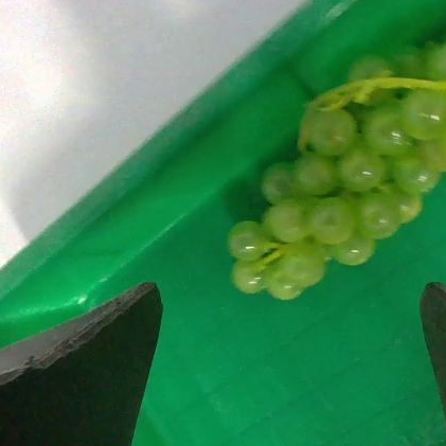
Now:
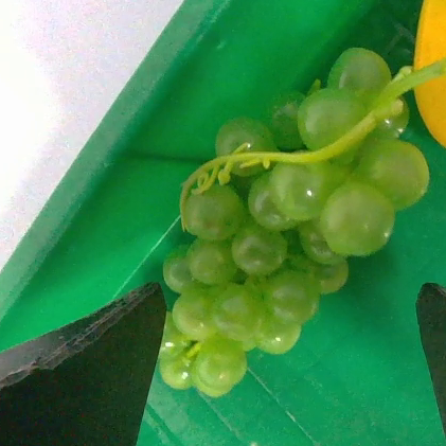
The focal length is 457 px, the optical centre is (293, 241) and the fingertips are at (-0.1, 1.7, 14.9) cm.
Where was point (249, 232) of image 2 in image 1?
[357, 153]
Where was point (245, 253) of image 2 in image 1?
[351, 169]
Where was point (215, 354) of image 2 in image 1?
[301, 256]
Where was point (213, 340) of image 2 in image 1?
[300, 245]
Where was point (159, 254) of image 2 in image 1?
[244, 177]
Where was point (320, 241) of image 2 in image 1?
[416, 168]
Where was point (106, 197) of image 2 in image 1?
[243, 107]
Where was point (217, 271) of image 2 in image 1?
[320, 183]
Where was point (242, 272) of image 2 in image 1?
[340, 187]
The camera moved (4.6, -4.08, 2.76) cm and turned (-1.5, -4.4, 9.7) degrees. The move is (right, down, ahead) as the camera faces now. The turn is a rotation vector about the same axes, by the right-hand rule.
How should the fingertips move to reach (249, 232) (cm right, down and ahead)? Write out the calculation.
In image 1: (357, 153)
Lens distortion: small
Corrected for the turn = (357, 153) rotated by (1.5, 4.4, -9.7) degrees = (376, 127)
Shift in x = 376 - 249 = 127 px
Pixels from centre = 376 - 293 = 83 px
Depth = (focal length * move right - pixels from centre * move ahead) / shift = (457 * 4.6 - 83 * 2.76) / 127 = (2102.2 - 229.08) / 127 = 1873.12 / 127 = 14.7 cm
Right of the camera = (x - centre x) * depth / focal length = (249 - 293) * 14.7 / 457 = -1.4 cm
Down from the camera = (y - centre y) * depth / focal length = (232 - 241) * 14.7 / 457 = -0.3 cm
From the fingertips = (right, down, depth) - fingertips = (-1.4, -0.3, 14.7) - (-0.1, 1.7, 14.9) = (-1.3, -2.0, -0.2) cm
If I closed now, would that point be between the fingertips? maybe
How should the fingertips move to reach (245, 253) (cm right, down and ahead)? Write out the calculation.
In image 1: (351, 169)
Lens distortion: small
Corrected for the turn = (351, 169) rotated by (1.5, 4.4, -9.7) degrees = (373, 144)
Shift in x = 373 - 245 = 128 px
Pixels from centre = 373 - 293 = 80 px
Depth = (focal length * move right - pixels from centre * move ahead) / shift = (457 * 4.6 - 80 * 2.76) / 128 = (2102.2 - 220.8) / 128 = 1881.4 / 128 = 14.7 cm
Right of the camera = (x - centre x) * depth / focal length = (245 - 293) * 14.7 / 457 = -1.5 cm
Down from the camera = (y - centre y) * depth / focal length = (253 - 241) * 14.7 / 457 = 0.4 cm
From the fingertips = (right, down, depth) - fingertips = (-1.5, 0.4, 14.7) - (-0.1, 1.7, 14.9) = (-1.4, -1.3, -0.2) cm
If I closed now, would that point be between the fingertips? maybe
